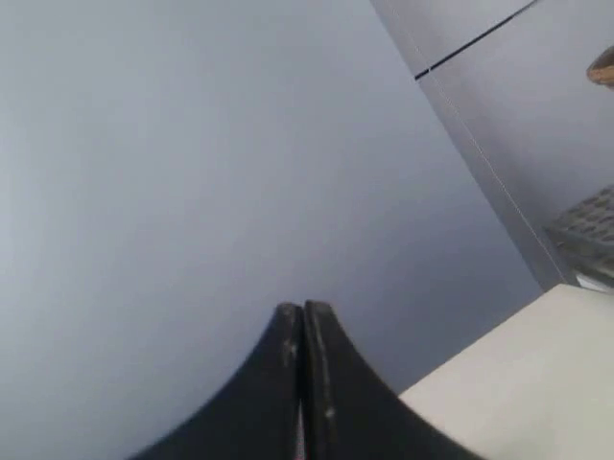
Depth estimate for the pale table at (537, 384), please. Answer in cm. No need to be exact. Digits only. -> 54
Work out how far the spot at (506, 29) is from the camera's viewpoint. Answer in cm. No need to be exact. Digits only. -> 103
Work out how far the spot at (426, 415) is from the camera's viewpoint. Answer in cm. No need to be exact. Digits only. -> 61
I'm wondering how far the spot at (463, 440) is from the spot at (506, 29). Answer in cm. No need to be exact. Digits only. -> 86
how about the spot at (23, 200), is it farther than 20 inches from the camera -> Yes.
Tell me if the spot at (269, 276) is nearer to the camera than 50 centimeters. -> No.
